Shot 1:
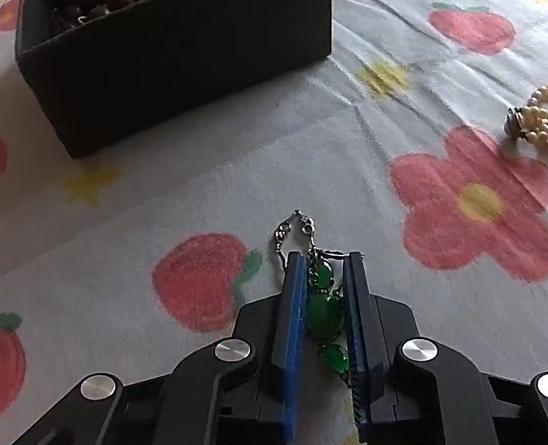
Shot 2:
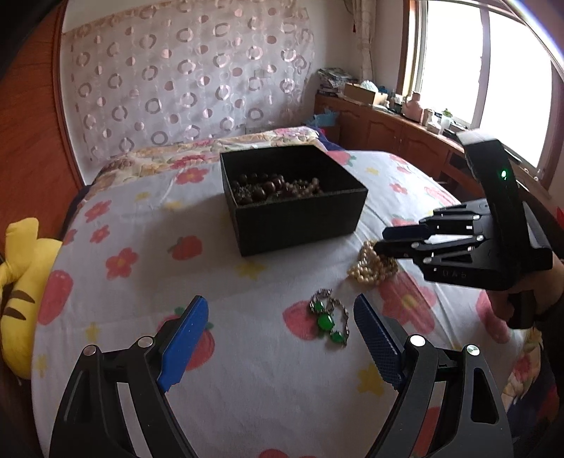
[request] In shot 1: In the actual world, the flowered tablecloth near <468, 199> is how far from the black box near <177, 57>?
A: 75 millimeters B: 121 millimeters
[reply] B
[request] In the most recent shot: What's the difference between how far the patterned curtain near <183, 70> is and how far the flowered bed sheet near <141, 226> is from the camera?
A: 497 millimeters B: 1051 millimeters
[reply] B
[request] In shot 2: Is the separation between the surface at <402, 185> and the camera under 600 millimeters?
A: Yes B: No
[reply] A
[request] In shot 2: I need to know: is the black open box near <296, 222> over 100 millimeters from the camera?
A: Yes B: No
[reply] A
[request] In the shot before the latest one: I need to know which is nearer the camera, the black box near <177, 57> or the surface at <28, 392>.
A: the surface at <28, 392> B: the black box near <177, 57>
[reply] A
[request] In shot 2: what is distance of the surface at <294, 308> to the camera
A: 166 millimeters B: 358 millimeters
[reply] A
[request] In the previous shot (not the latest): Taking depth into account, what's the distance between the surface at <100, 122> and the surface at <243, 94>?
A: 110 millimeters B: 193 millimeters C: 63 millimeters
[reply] C
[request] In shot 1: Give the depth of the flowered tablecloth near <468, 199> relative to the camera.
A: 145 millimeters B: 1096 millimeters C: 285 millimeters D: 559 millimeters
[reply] A
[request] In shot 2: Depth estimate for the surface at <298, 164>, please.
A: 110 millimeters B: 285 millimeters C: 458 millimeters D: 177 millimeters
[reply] B
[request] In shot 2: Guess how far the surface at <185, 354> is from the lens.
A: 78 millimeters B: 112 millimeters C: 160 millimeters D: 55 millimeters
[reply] A
